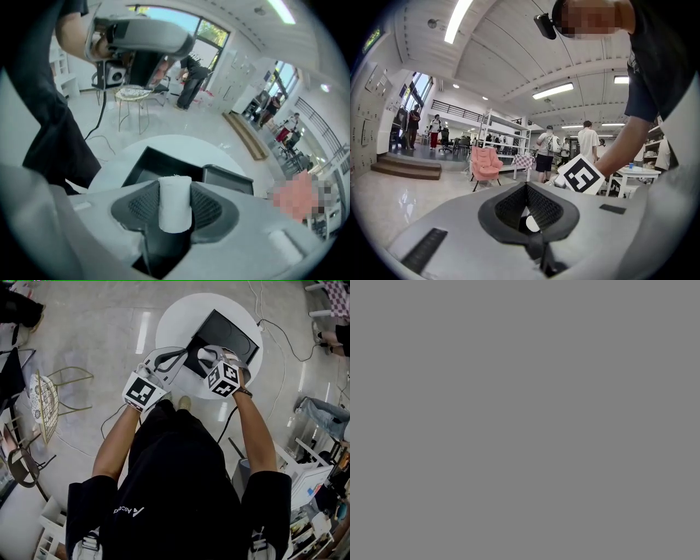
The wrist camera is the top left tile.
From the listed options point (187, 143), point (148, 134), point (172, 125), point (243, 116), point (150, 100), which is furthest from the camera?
point (243, 116)

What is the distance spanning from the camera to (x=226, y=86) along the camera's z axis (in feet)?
6.333

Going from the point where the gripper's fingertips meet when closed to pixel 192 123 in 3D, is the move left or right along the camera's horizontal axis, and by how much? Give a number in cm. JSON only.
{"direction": "right", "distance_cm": 35.9}

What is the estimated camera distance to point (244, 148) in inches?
63.71

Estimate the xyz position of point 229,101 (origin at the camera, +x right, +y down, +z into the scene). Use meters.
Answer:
(1.805, -1.281, 2.313)

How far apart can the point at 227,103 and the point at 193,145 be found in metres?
2.871

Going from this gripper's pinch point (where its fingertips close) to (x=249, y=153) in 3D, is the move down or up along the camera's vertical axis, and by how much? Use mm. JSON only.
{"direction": "down", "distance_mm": 268}

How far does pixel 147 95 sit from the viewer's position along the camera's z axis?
2.978ft

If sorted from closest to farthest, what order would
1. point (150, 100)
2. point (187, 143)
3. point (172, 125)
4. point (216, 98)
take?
point (187, 143)
point (172, 125)
point (150, 100)
point (216, 98)

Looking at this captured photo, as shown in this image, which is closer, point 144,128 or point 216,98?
point 144,128

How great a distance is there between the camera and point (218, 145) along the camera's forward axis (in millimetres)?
1444

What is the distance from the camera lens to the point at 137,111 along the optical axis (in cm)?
146.7

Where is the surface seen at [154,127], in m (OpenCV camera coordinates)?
(-0.339, -0.217, 1.318)

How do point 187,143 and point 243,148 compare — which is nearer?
point 187,143

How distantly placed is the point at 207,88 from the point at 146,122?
2506mm

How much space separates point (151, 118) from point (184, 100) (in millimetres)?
847

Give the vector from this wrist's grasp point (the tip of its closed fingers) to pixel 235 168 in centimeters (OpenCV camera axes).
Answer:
(34.5, 10.3, 28.4)

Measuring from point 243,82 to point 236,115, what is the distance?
1125 mm

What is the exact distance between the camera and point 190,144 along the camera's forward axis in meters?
0.412

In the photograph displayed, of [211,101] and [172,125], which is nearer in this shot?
[172,125]

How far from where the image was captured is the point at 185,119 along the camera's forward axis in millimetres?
1676

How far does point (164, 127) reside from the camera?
53.90 inches

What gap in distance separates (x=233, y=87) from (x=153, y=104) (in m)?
2.378

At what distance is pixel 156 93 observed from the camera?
211.0 centimetres

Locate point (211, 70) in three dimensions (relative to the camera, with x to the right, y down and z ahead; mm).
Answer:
(1207, -2381, 2168)

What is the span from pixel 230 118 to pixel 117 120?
2.971 meters

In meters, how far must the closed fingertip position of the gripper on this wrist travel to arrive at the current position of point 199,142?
0.360
